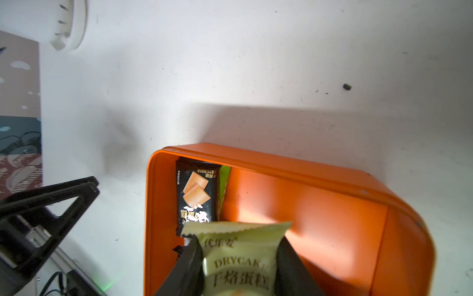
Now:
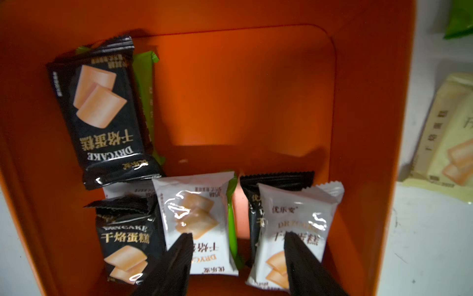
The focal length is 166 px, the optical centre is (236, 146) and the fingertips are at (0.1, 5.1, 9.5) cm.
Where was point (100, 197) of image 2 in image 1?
[181, 240]
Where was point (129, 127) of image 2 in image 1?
[208, 212]
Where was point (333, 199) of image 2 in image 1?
out of view
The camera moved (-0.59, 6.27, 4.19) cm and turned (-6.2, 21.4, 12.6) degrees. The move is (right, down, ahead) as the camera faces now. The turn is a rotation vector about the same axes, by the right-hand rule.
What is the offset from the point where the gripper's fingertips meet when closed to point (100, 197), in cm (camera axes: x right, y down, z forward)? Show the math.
In image 1: (181, 240)
Lens distortion: small, but non-square pixels can throw off triangulation
Depth by eye ≈ 12.2 cm
Right of the camera ≈ -10.0 cm
Down from the camera ≈ 3.5 cm
Offset = (right, down, depth) − fingertips = (-10.0, 3.5, 12.2) − (0.1, 5.1, 9.5) = (-10.1, -1.6, 2.7) cm
Between the fingers? no
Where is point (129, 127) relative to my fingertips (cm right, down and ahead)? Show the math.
In image 1: (208, 212)
Lens distortion: small, but non-square pixels can throw off triangulation
Depth by eye ≈ 9.9 cm
Right of the camera = (x − centre x) × depth / focal length = (129 − 236) × 9.9 / 166 = -6.4 cm
Down from the camera = (y − centre y) × depth / focal length = (127 − 146) × 9.9 / 166 = -1.1 cm
Offset = (right, down, depth) − fingertips = (-6.4, -1.1, 9.9) − (0.1, 5.1, 9.5) = (-6.5, -6.2, 0.4) cm
Between the fingers? no
